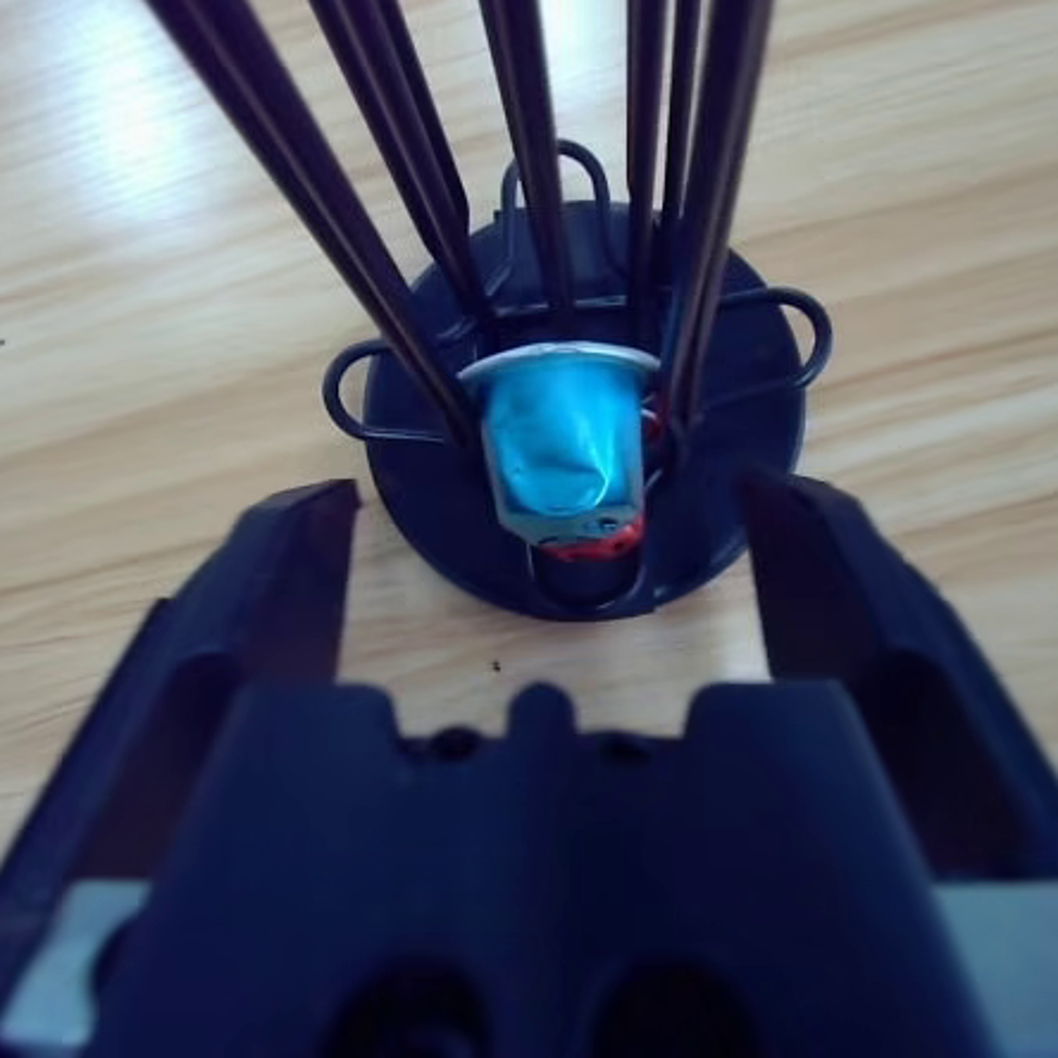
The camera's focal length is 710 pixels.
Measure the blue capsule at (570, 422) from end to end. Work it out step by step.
Actual size: about 3.4 cm
Edges: (554, 344), (596, 542)
Size in pixels = sqrt((596 - 554)^2 + (542 - 344)^2) = 202 px
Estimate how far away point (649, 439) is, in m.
0.14
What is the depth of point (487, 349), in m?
0.17
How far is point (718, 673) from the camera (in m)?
0.17
